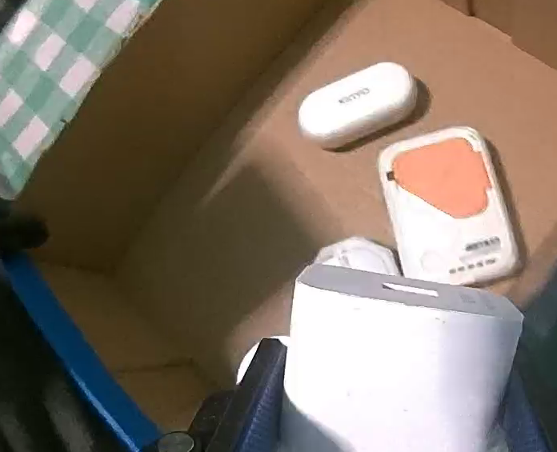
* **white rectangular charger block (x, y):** 396,390
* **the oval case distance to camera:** 285 mm
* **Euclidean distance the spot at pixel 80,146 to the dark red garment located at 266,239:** can't see any dark red garment
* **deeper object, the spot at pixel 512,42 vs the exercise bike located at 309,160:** not in the image
